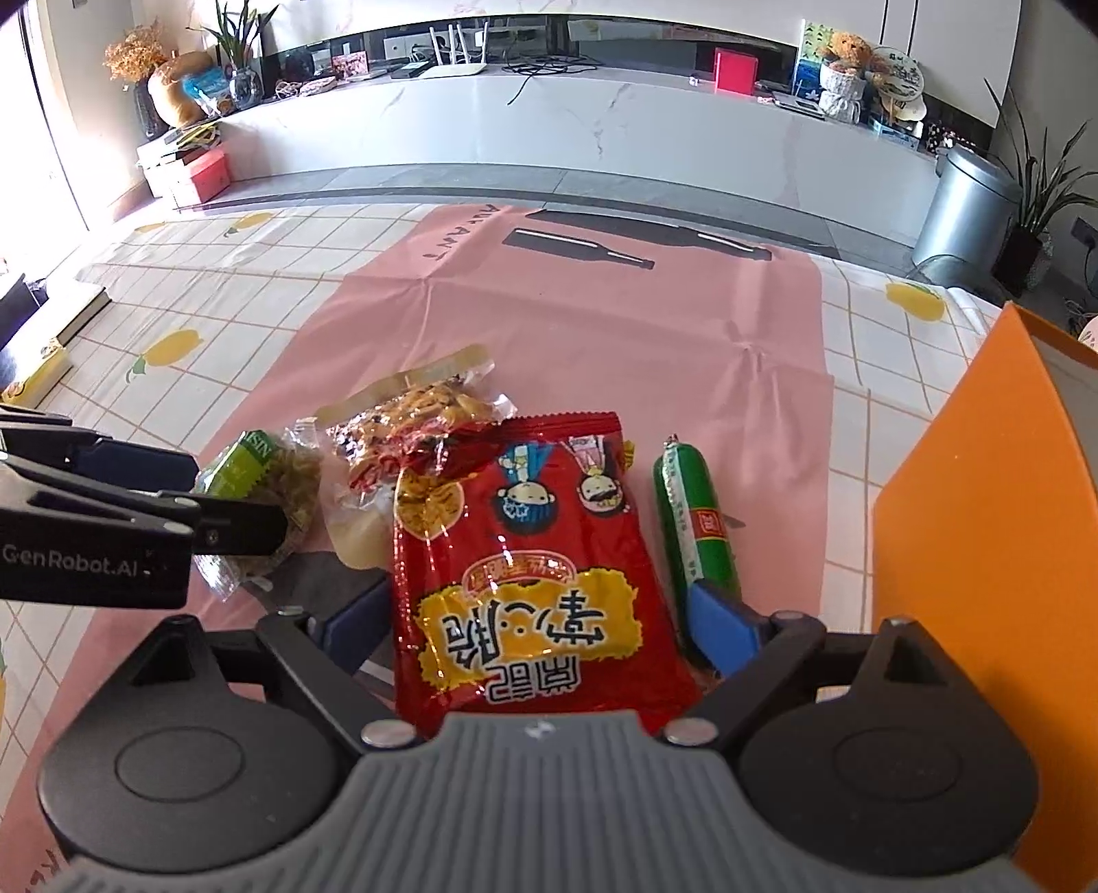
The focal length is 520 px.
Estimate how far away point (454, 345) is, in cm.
26.0
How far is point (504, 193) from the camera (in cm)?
127.9
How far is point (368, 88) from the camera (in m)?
1.252
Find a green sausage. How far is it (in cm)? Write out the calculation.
Location: (695, 538)
Endpoints: (664, 538), (725, 527)
Size in pixels = √((725 - 664)² + (538 - 527)²) = 62 px
Physical size ≈ 2.2 cm
Depth = focal length · physical size / size in pixels = 520 · 2.2 / 62 = 18.5 cm
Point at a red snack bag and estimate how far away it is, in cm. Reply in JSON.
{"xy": [532, 602], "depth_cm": 14.0}
